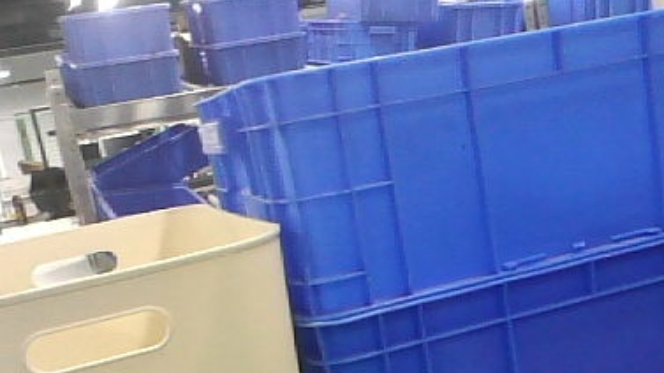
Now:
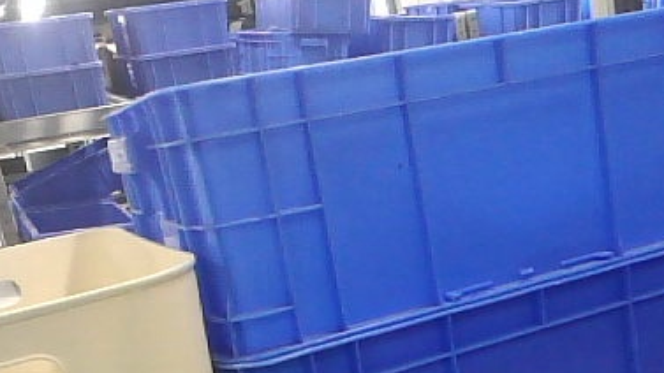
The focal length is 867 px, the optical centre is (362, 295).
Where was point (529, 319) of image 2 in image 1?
[580, 288]
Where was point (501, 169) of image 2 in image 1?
[556, 150]
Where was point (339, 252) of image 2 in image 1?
[406, 224]
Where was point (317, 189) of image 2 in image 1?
[388, 167]
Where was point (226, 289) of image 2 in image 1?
[305, 256]
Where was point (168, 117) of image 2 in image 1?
[258, 103]
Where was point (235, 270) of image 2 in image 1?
[314, 238]
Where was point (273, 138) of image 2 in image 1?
[350, 121]
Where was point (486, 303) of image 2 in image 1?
[540, 273]
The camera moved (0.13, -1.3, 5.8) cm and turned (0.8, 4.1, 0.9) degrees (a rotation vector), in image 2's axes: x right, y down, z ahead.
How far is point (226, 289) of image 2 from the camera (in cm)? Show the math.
Match in image 1: (305, 256)
Lens distortion: small
Corrected for the turn = (305, 256) rotated by (-0.8, -4.1, -0.9) degrees = (242, 269)
Parallax in y = 269 - 289 = -20 px
Pixels from centre = 269 - 295 = -26 px
Depth = (focal length * move down - pixels from centre * move ahead) / parallax = (867 * (-1.3) - (-26) * 5.8) / (-20) = (-1127.1 - (-150.8)) / (-20) = -976.3 / (-20) = 48.8 cm
